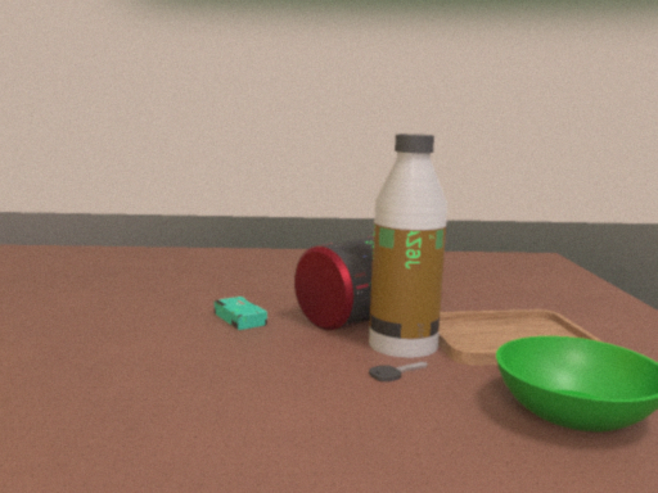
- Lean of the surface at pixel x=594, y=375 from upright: 42°
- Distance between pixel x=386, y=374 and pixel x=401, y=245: 9.7 cm
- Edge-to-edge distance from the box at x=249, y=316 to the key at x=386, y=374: 12.8 cm
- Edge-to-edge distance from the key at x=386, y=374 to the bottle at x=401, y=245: 1.7 cm
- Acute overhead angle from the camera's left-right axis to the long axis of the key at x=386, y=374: 30°
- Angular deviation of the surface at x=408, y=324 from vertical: 0°
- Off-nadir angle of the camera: 78°
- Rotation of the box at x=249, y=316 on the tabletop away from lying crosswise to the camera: 57°
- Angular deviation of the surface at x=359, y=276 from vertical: 26°
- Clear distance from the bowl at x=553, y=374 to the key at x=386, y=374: 6.5 cm
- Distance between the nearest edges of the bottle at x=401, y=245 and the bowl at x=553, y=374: 7.3 cm
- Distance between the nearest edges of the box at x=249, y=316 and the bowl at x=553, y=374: 21.3 cm
